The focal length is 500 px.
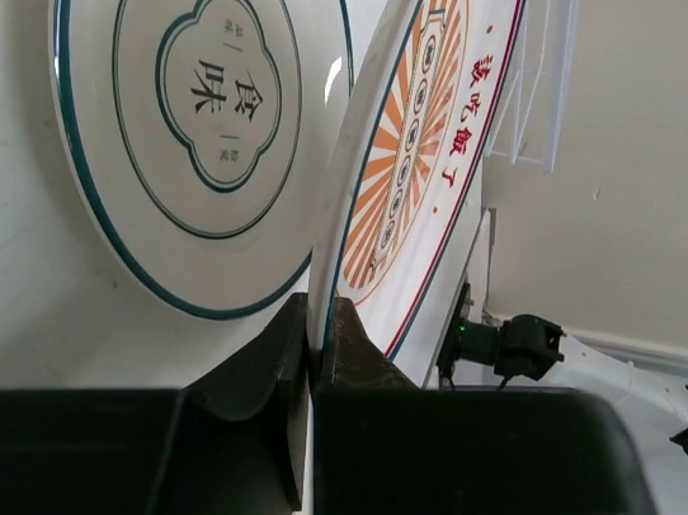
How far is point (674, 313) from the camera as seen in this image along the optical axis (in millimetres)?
948

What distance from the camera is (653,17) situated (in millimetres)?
683

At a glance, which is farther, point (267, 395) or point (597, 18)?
point (597, 18)

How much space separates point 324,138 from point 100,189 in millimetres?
151

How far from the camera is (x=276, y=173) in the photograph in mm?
237

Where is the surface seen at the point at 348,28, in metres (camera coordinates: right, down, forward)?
(0.003, -0.132, 0.285)

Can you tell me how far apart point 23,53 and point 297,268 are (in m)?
0.158

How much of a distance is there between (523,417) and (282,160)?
0.219 metres

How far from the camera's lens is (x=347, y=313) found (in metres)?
0.125

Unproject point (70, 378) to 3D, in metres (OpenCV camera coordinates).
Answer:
(-0.086, 0.038, 0.154)

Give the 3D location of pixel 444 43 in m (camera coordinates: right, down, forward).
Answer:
(0.035, -0.074, 0.171)

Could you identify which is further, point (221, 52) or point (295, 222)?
point (295, 222)

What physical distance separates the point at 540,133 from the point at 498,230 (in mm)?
220

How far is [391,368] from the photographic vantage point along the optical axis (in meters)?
0.090

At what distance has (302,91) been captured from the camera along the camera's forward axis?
249mm

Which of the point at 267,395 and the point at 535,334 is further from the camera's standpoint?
the point at 535,334

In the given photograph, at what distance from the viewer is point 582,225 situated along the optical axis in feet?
2.999

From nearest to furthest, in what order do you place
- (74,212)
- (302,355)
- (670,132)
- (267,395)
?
(267,395) → (302,355) → (74,212) → (670,132)

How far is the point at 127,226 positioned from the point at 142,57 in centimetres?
5.3

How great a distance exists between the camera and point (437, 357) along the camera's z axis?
2.335ft

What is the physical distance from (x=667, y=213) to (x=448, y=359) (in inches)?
18.20

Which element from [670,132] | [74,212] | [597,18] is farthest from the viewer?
[670,132]

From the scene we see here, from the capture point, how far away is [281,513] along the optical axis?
79 mm
